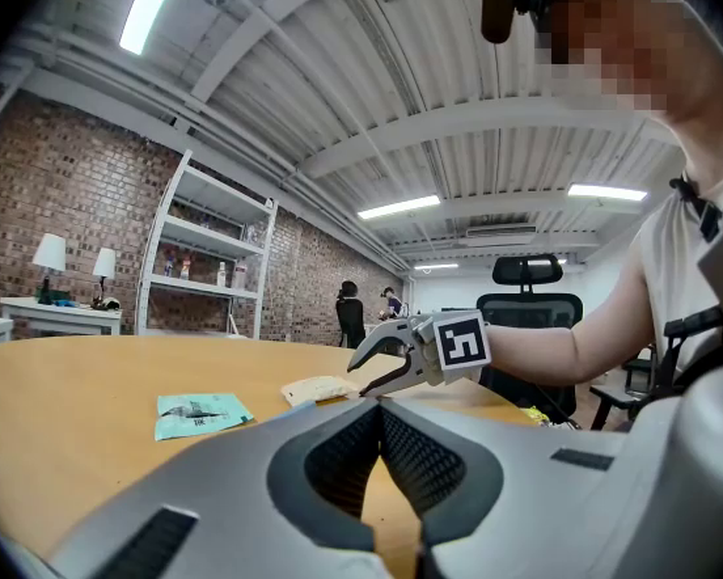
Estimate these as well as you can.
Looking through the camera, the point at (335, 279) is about 122.7 in away.
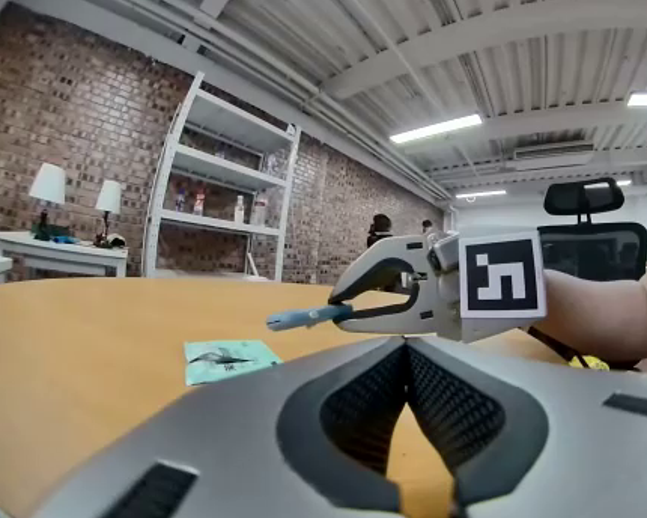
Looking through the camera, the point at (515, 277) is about 5.0 in away.
